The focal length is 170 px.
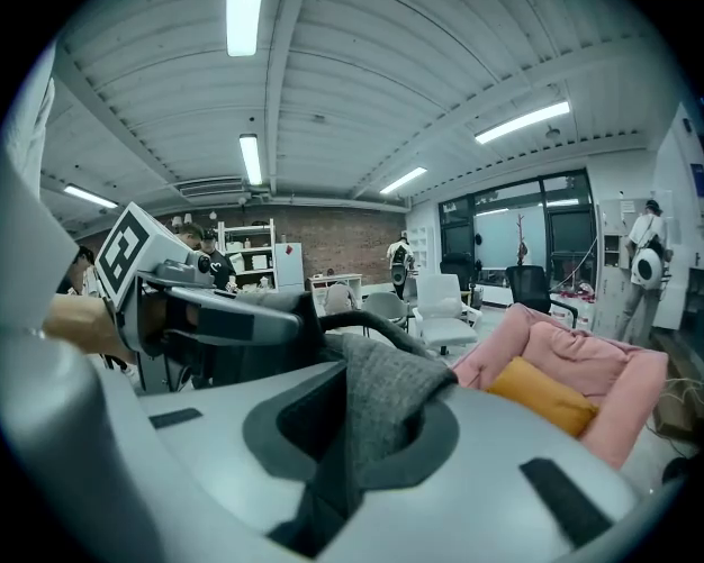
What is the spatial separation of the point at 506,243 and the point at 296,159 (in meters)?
4.51

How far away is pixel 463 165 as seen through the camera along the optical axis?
267.4 cm

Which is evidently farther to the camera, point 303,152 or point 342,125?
point 303,152

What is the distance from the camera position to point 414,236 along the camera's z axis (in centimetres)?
457.3

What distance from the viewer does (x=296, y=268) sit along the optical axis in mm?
3390

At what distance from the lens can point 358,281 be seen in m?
4.29

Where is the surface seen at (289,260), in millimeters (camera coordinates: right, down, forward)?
(-1263, -429, 3319)

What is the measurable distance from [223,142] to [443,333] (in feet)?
11.68

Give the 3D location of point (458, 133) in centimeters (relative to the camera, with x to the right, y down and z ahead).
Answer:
(156.2, -220.0, 176.1)

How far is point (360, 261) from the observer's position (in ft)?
15.32

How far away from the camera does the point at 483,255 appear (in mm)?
3417

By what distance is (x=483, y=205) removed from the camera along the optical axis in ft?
10.44

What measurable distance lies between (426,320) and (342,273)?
3.08 meters

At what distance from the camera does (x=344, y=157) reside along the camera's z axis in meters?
2.62

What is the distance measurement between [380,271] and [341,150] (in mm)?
3368

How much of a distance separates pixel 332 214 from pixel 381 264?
6.647ft

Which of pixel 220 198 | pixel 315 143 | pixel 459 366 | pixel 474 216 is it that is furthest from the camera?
pixel 474 216

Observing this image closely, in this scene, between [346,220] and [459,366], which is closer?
[459,366]

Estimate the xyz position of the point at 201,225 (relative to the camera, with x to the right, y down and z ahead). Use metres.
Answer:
(-3.479, -1.280, 3.097)

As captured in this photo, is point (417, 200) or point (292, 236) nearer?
point (292, 236)

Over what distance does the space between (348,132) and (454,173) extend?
2614 mm

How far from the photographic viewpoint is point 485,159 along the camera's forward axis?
2.28 meters

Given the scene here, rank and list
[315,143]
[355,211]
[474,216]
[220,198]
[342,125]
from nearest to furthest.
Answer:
[342,125], [315,143], [220,198], [474,216], [355,211]
